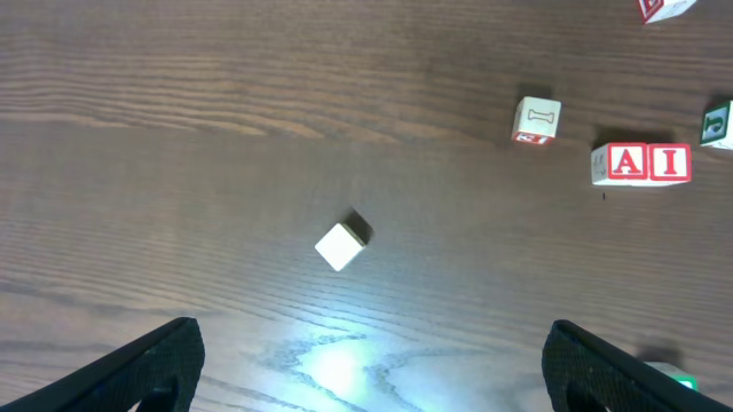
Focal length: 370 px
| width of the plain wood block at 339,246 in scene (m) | 0.033 |
